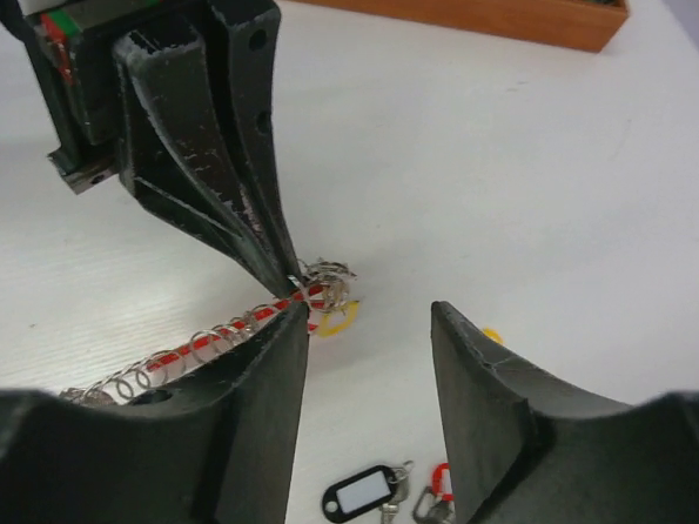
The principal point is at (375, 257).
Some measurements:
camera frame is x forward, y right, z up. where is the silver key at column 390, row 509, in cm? (27.8, 0.9, -15.4)
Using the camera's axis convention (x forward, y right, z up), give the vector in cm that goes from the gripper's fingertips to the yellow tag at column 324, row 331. (16.3, -3.3, -3.4)
